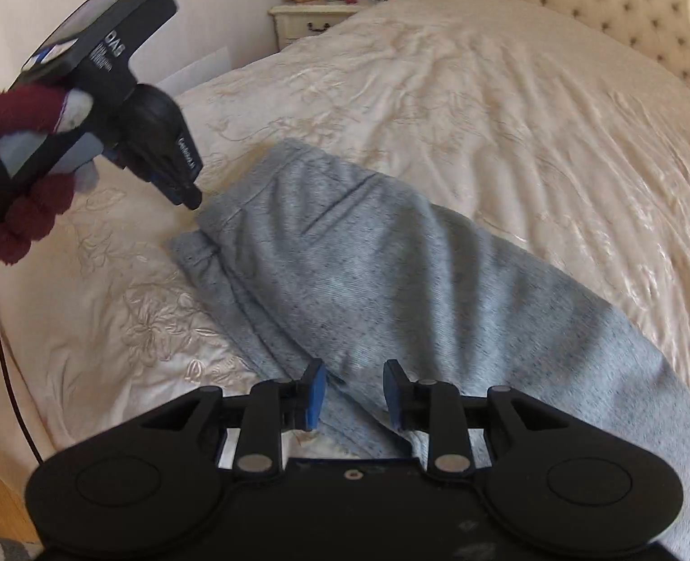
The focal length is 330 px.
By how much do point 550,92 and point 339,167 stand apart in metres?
0.509

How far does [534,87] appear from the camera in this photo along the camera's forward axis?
1.570 ft

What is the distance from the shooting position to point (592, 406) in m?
0.161

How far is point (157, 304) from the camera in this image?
24.3cm

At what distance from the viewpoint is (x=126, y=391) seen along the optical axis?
20.2cm

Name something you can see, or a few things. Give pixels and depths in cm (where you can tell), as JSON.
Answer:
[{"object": "nightstand", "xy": [310, 25], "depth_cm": 120.0}, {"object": "cream embroidered bedspread", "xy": [505, 123], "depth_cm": 38.5}, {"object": "tufted headboard", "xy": [639, 27]}, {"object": "grey speckled pants", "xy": [392, 277], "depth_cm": 22.9}]

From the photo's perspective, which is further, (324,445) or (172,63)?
(172,63)

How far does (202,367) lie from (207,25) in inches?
55.97

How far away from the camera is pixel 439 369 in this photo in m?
0.190

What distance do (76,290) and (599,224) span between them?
1.793 ft

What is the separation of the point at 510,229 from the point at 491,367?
0.489ft

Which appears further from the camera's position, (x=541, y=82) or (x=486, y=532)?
(x=541, y=82)

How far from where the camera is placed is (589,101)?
0.475 m

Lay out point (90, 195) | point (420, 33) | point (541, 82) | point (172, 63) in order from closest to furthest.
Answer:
point (90, 195) → point (541, 82) → point (420, 33) → point (172, 63)

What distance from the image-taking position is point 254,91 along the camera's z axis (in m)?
0.424

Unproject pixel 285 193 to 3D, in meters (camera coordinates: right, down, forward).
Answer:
(-0.050, -0.073, 0.270)

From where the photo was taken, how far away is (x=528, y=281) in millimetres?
214

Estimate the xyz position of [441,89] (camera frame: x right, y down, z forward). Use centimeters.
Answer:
(14.7, -29.4, 43.6)
